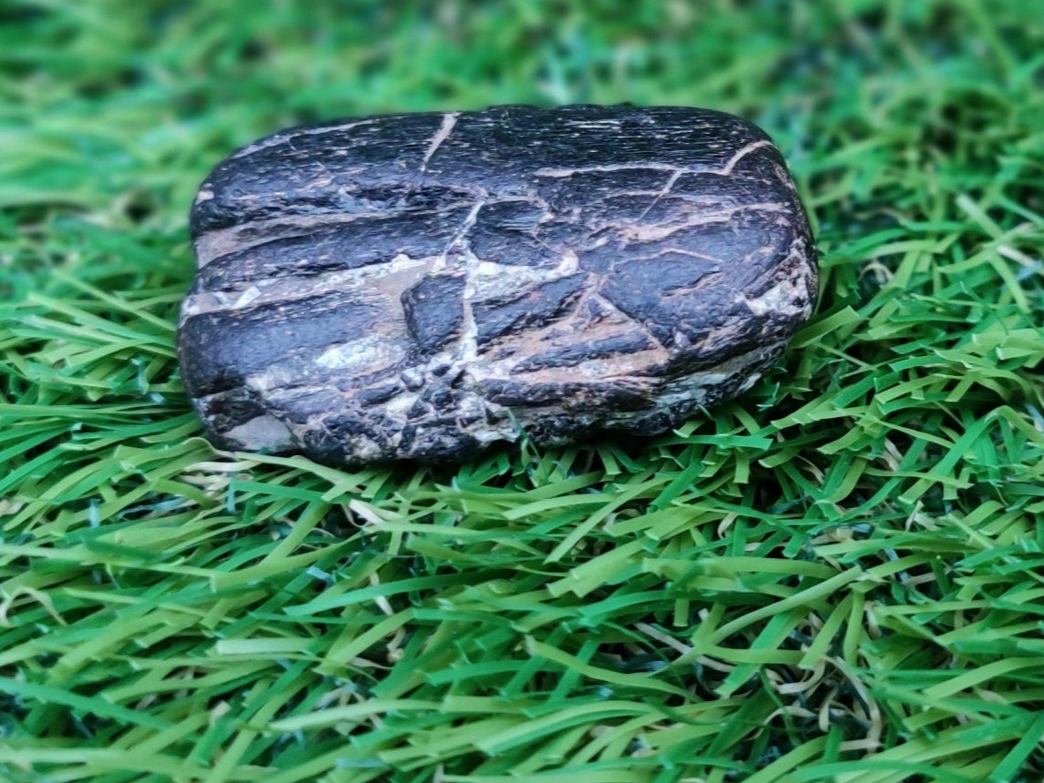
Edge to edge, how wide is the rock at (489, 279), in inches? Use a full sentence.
The width across the rock at (489, 279) works out to 1.3 in.

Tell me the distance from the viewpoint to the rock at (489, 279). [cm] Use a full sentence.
From the lens, the rock at (489, 279) is about 17.1 cm away.

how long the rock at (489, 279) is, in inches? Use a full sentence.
The span of the rock at (489, 279) along its longest direction is 2.4 in.

